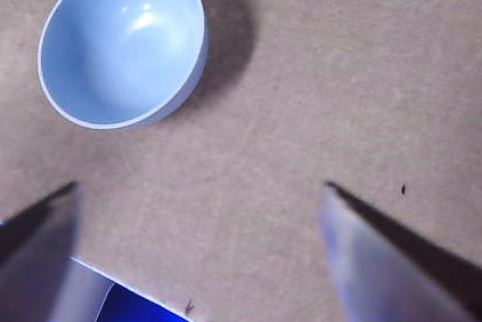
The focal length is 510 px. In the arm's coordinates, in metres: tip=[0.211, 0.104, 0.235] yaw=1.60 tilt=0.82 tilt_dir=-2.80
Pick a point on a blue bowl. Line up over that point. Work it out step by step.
Blue bowl: at (122, 39)
Where the gripper would land: (309, 267)
Gap right in the image ≈ -0.144 m
Gap up in the image ≈ 0.186 m
Image right, in the arm's axes = (cos(yaw), sin(yaw)) = (cos(1.60), sin(1.60)) = (-0.029, 1.000)
Image up, in the arm's axes = (-sin(yaw), cos(yaw)) = (-1.000, -0.029)
Move = gap right × image right + gap up × image up = -0.144 × (-0.029, 1.000) + 0.186 × (-1.000, -0.029) = (-0.182, -0.149) m
Target = tip + move = (0.211, 0.104) + (-0.182, -0.149) = (0.029, -0.045) m
Length of the move = √((-0.182)² + (-0.149)²) = 0.235 m
Lined up already (within 0.02 m)? 0.235 ≥ 0.02, so no
